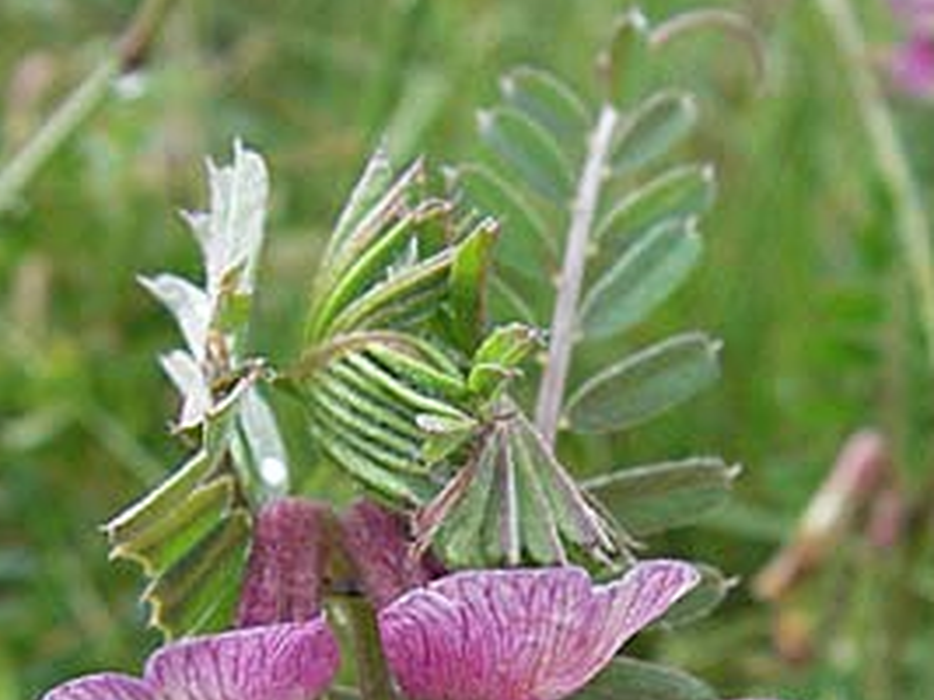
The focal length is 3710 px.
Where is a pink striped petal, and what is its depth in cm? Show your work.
Location: (519, 631)
Opposite edges: (390, 659), (694, 582)
Size in pixels = √((694 − 390)² + (659 − 582)²) = 314 px
Real size ≈ 1.1 cm
Distance from the camera = focal length × real size / size in pixels = 3710 × 1.1 / 314 = 13.0 cm
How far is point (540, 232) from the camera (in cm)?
18.9
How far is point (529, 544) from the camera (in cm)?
13.9
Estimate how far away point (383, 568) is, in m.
0.145
